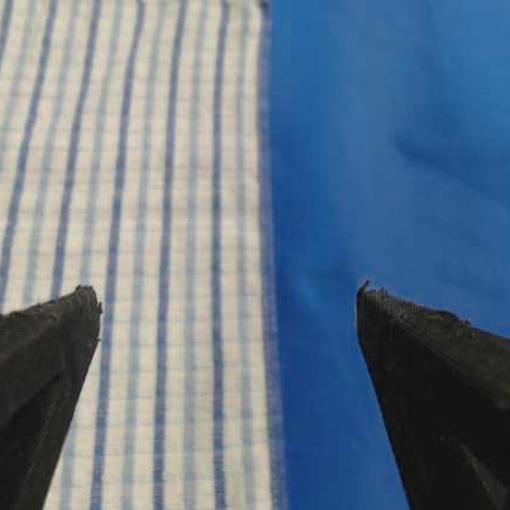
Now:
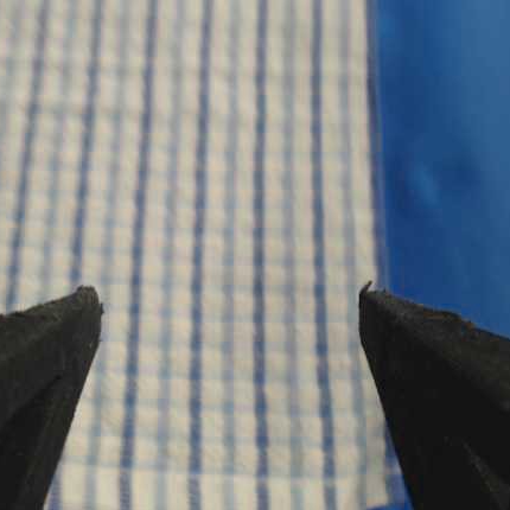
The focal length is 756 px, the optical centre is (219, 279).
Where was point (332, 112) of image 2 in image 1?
[227, 232]
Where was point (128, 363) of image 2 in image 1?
hidden
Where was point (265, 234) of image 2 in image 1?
[167, 345]
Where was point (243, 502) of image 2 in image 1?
out of view
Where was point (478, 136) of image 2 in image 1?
[358, 250]
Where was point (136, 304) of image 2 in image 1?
hidden
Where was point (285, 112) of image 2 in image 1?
[184, 234]
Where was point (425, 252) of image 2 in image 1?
[314, 356]
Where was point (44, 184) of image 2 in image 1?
out of view
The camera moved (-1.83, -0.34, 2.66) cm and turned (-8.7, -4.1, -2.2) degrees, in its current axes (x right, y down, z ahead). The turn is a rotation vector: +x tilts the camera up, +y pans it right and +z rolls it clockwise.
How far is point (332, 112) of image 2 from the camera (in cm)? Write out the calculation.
In image 1: (227, 232)
Lens distortion: small
Corrected for the turn = (227, 232) rotated by (8.7, 4.1, 2.2) degrees = (286, 116)
Shift in x = 286 − 332 = -46 px
Pixels from centre = 286 − 219 = 67 px
Depth = (focal length × move right − pixels from centre × move ahead) / shift = (756 × (-1.83) − 67 × 2.66) / (-46) = (-1383.48 − 178.22) / (-46) = -1561.7 / (-46) = 34.0 cm
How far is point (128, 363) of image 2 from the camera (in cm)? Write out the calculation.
In image 1: hidden, so can't triangulate
Estimated depth ≈ 29.6 cm
